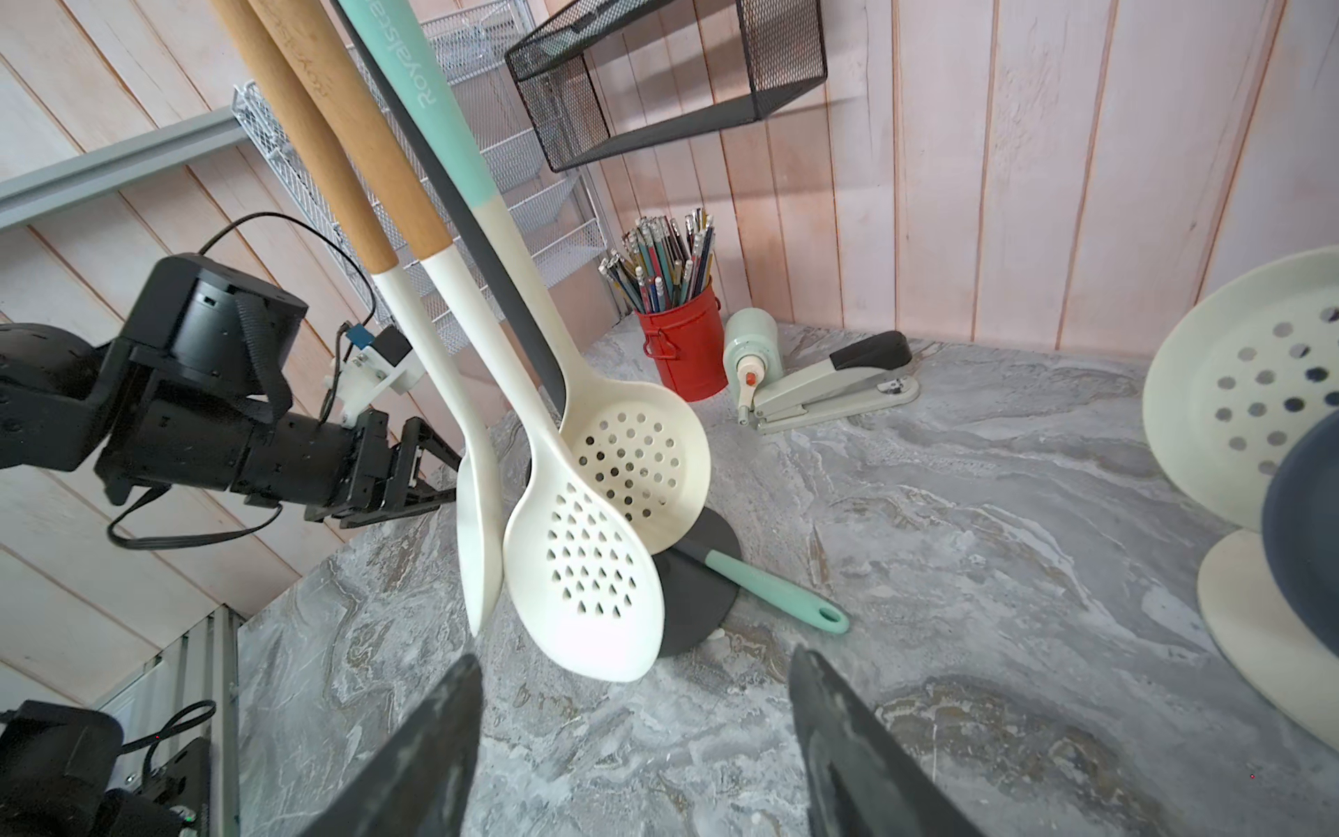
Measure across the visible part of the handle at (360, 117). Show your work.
Physical span ≈ 1.9 cm
Edge pixels: (334, 133), (378, 107)
Apparent span = √((378 − 334)² + (133 − 107)²) = 51 px
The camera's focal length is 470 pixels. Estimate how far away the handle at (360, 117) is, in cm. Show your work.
Depth = focal length × physical span ÷ apparent span = 470 × 1.9 ÷ 51 = 17.5 cm
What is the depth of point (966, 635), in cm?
28.6
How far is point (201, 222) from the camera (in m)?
0.54
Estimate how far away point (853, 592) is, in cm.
33.0
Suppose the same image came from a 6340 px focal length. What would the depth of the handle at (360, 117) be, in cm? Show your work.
Depth = focal length × physical span ÷ apparent span = 6340 × 1.9 ÷ 51 = 236.2 cm
